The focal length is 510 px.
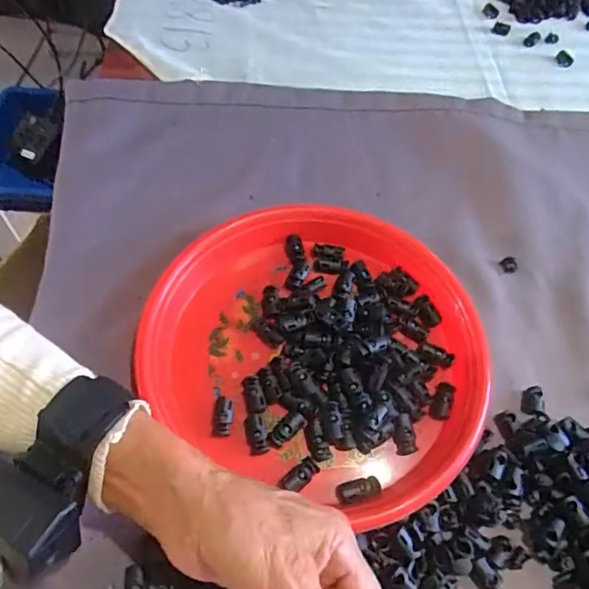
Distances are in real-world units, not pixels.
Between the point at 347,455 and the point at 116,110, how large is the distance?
0.41m

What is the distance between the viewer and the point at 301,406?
37.5cm

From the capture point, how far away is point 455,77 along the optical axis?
60.9cm

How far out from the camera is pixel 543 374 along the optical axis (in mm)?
413

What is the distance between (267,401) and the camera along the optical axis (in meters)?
0.38

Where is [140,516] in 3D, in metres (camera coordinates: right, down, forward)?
(-0.078, 0.113, 0.262)

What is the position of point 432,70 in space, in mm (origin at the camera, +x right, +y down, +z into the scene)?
(164, -267, 612)

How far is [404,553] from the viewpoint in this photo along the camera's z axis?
327 millimetres

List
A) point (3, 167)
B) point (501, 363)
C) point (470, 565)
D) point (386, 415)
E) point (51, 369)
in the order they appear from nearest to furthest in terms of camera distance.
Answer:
point (51, 369)
point (470, 565)
point (386, 415)
point (501, 363)
point (3, 167)

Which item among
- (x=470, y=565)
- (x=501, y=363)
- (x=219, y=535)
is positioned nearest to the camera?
(x=219, y=535)

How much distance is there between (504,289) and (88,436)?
0.35 metres

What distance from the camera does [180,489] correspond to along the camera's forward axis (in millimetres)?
243

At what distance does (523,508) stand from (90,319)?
36.2 cm

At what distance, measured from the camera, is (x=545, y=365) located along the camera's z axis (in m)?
0.42

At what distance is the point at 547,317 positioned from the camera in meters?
0.44

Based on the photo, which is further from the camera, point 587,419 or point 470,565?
point 587,419

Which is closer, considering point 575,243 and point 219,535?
point 219,535

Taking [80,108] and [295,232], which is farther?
[80,108]

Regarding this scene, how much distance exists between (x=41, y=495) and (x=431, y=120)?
483mm

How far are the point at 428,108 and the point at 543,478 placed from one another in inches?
15.01

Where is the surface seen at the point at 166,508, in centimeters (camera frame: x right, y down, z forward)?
(-6.2, 10.3, 24.9)

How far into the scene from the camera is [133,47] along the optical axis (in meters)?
0.57

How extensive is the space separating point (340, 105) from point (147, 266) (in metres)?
0.27
